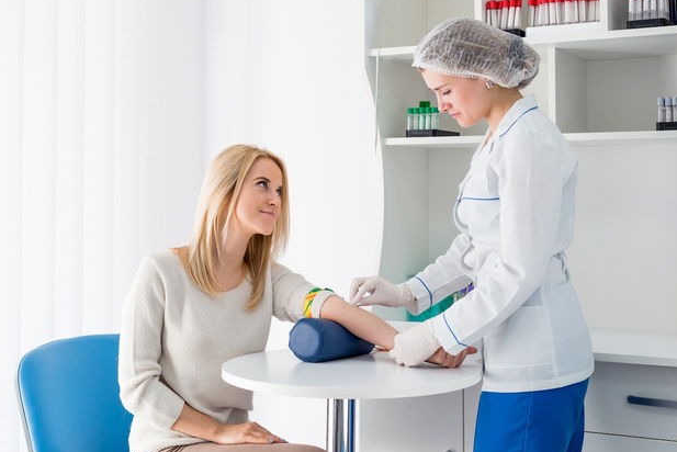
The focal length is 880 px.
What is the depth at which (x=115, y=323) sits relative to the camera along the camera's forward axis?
2.89m

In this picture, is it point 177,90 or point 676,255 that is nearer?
point 676,255

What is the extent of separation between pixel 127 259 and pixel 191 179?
18.7 inches

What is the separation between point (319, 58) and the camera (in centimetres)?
318

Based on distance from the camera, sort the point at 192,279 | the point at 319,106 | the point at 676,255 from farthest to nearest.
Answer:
the point at 319,106 → the point at 676,255 → the point at 192,279

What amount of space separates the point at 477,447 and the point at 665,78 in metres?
1.30

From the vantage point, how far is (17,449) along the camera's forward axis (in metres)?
2.52

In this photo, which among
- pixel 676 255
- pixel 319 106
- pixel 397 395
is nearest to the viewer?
pixel 397 395

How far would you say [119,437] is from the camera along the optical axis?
2087 millimetres

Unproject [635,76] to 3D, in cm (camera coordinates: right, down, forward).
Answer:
(86, -43, 253)

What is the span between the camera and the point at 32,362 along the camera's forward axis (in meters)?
1.97

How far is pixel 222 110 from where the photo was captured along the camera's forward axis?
11.0ft

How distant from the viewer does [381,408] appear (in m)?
2.14

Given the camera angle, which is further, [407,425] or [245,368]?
[407,425]

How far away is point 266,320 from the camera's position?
2.04 meters

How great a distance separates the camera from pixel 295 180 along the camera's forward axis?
128 inches

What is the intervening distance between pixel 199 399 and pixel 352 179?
138cm

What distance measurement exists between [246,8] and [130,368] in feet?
6.05

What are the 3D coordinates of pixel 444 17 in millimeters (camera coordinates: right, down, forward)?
(343, -673, 2832)

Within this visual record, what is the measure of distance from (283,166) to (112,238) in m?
1.02

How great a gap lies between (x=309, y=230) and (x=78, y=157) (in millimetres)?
901

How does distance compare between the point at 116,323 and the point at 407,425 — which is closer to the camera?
the point at 407,425

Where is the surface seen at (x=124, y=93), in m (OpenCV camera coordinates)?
(-0.71, -0.44, 2.91)
